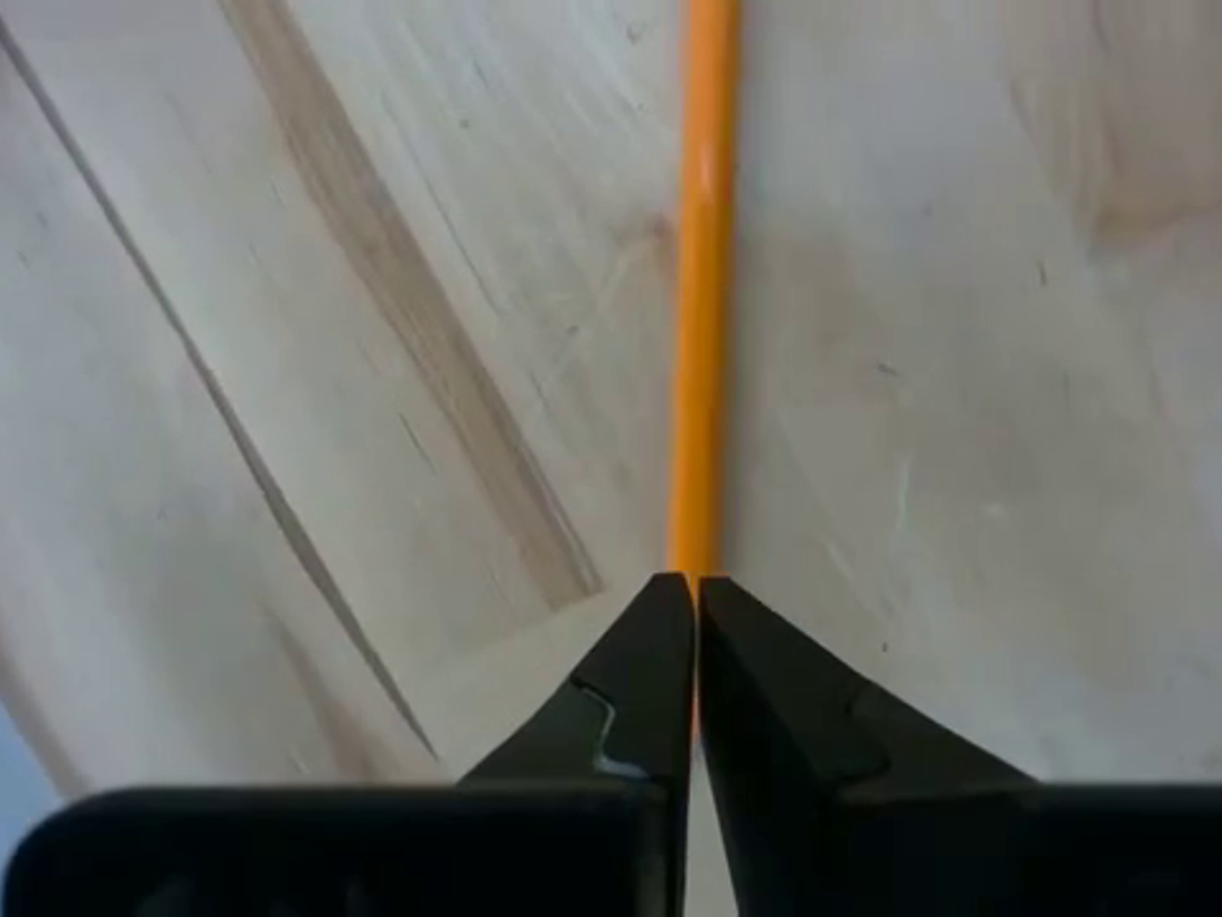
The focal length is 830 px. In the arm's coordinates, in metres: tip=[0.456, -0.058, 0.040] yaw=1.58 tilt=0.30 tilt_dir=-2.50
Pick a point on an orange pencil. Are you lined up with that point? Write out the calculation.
Orange pencil: at (686, 536)
Where the gripper would land: (705, 568)
Error right in the image ≈ -0.003 m
Error up in the image ≈ 0.006 m
Image right, in the arm's axes = (cos(yaw), sin(yaw)) = (cos(1.58), sin(1.58)) = (-0.009, 1.000)
Image up, in the arm's axes = (-sin(yaw), cos(yaw)) = (-1.000, -0.009)
Move = error right × image right + error up × image up = -0.003 × (-0.009, 1.000) + 0.006 × (-1.000, -0.009) = (-0.006, -0.003) m
New position = tip + move = (0.456, -0.058) + (-0.006, -0.003) = (0.450, -0.061) m
Length of the move = √((-0.006)² + (-0.003)²) = 0.007 m
Lined up (within 0.02 m)? 0.007 < 0.02, so yes
